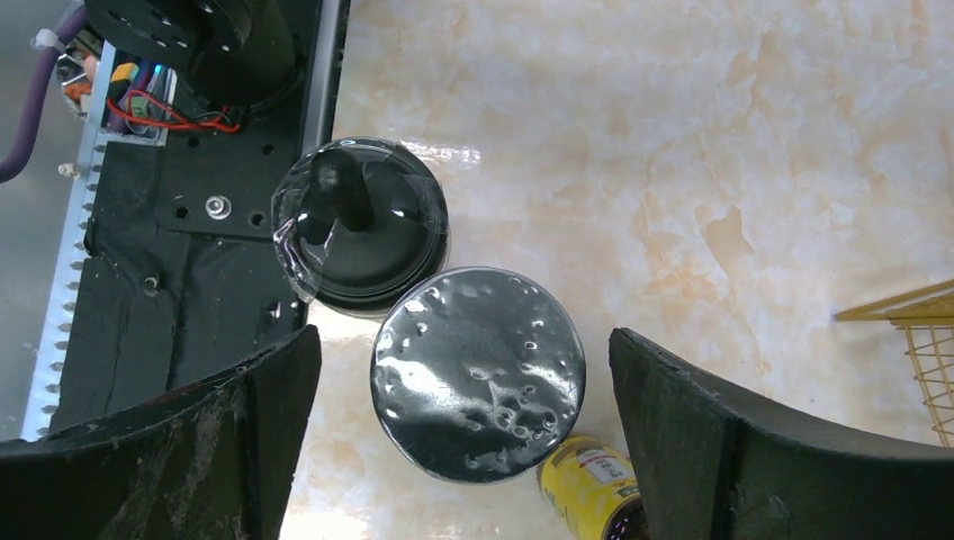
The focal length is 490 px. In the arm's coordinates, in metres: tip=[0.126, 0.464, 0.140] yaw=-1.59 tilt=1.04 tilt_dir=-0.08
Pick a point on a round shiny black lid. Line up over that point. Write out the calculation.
Round shiny black lid: at (480, 388)
Where the gripper would land: (464, 340)
Error right in the picture ≈ 0.002 m
Error up in the picture ≈ -0.013 m
Picture right, in the arm's axes = (cos(yaw), sin(yaw)) = (cos(-1.59), sin(-1.59)) = (-0.019, -1.000)
Picture up, in the arm's axes = (-sin(yaw), cos(yaw)) = (1.000, -0.019)
Move = error right * picture right + error up * picture up = 0.002 * (-0.019, -1.000) + (-0.013) * (1.000, -0.019) = (-0.013, -0.002) m
Goal = tip + move = (0.126, 0.464) + (-0.013, -0.002) = (0.113, 0.462) m
Length of the move = sqrt((-0.013)^2 + (-0.002)^2) = 0.013 m
Lined up already (within 0.02 m)? 0.013 < 0.02, so yes
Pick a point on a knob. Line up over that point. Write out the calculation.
Knob: at (360, 225)
Where the gripper would land: (464, 340)
Error right in the picture ≈ -0.034 m
Error up in the picture ≈ 0.037 m
Picture right, in the arm's axes = (cos(yaw), sin(yaw)) = (cos(-1.59), sin(-1.59)) = (-0.019, -1.000)
Picture up, in the arm's axes = (-sin(yaw), cos(yaw)) = (1.000, -0.019)
Move = error right * picture right + error up * picture up = -0.034 * (-0.019, -1.000) + 0.037 * (1.000, -0.019) = (0.038, 0.033) m
Goal = tip + move = (0.126, 0.464) + (0.038, 0.033) = (0.164, 0.497) m
Length of the move = sqrt(0.038^2 + 0.033^2) = 0.050 m
Lined up already (within 0.02 m)? 0.050 >= 0.02, so no
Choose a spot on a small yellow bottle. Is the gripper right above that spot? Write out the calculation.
Small yellow bottle: at (591, 484)
Where the gripper would land: (464, 340)
Error right in the picture ≈ 0.058 m
Error up in the picture ≈ -0.057 m
Picture right, in the arm's axes = (cos(yaw), sin(yaw)) = (cos(-1.59), sin(-1.59)) = (-0.019, -1.000)
Picture up, in the arm's axes = (-sin(yaw), cos(yaw)) = (1.000, -0.019)
Move = error right * picture right + error up * picture up = 0.058 * (-0.019, -1.000) + (-0.057) * (1.000, -0.019) = (-0.058, -0.057) m
Goal = tip + move = (0.126, 0.464) + (-0.058, -0.057) = (0.068, 0.407) m
Length of the move = sqrt((-0.058)^2 + (-0.057)^2) = 0.081 m
Lined up (within 0.02 m)? 0.081 >= 0.02, so no
